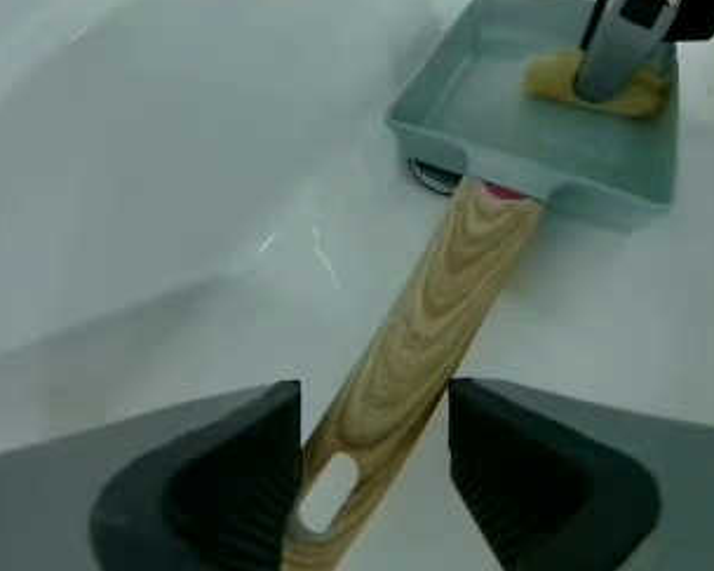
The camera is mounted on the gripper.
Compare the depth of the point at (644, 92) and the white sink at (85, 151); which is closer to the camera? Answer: The white sink at (85, 151).
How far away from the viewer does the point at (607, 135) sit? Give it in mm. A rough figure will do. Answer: 192 mm.
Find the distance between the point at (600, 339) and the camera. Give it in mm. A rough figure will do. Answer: 160 mm.
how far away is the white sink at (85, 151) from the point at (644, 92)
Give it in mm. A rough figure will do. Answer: 299 mm.
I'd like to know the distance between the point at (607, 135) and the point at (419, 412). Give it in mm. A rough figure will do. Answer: 220 mm.
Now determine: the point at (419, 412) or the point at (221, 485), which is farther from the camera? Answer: The point at (419, 412).
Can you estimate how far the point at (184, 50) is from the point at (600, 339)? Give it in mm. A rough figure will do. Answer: 239 mm.
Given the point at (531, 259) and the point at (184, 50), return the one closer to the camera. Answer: The point at (184, 50).
